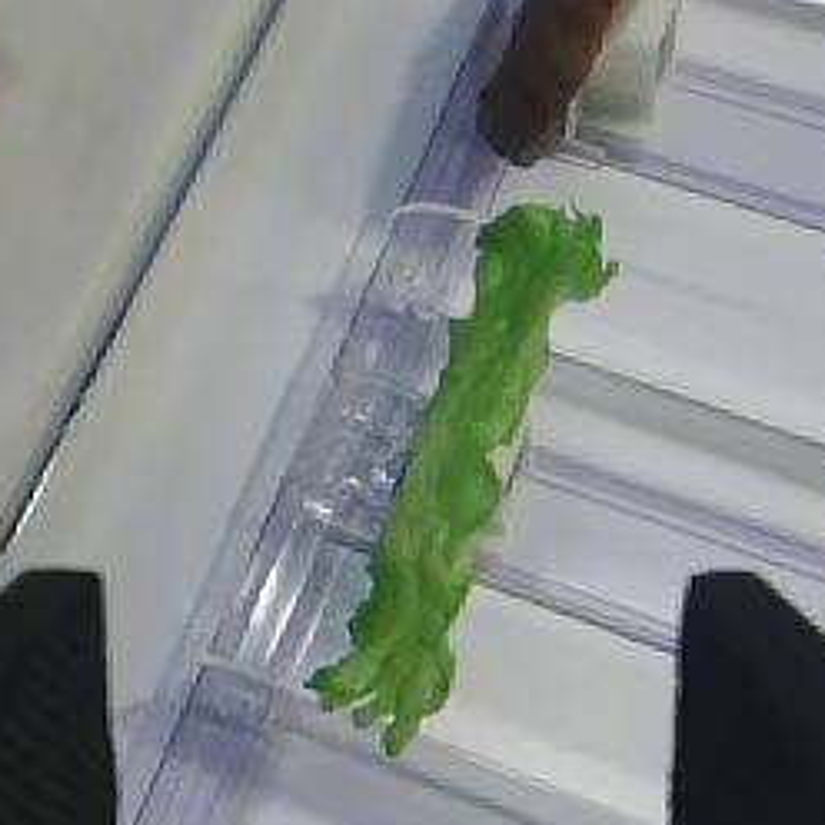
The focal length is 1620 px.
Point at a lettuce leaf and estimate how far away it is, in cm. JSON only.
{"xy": [470, 444], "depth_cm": 28.1}
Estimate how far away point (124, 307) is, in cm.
39.5
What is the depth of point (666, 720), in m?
0.35
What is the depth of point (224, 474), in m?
0.38
